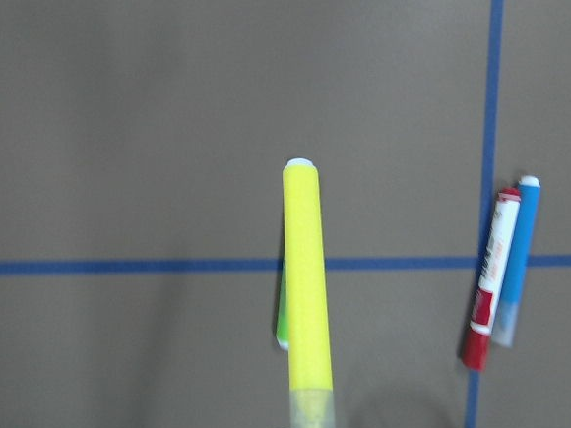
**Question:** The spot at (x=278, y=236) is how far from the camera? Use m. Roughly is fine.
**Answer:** 0.37 m.

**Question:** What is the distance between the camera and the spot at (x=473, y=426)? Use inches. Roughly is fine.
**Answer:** 16 in.

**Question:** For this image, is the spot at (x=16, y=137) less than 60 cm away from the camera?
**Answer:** Yes.

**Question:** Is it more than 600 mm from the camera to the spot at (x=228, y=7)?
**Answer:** No.

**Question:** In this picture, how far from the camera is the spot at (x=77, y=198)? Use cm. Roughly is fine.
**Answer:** 34 cm.

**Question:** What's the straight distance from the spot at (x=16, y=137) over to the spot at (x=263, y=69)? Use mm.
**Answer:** 188 mm.

